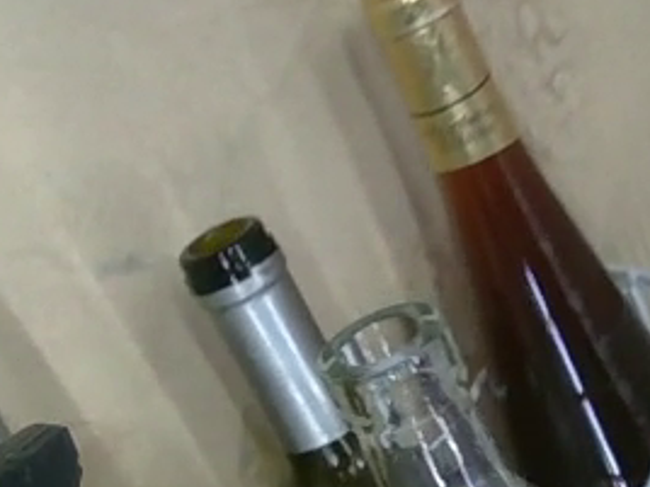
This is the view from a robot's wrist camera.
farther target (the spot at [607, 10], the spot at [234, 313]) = the spot at [607, 10]
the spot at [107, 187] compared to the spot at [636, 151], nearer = the spot at [107, 187]
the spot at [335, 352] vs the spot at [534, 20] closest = the spot at [335, 352]
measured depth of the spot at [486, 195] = 13 in
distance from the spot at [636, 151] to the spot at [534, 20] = 3 in
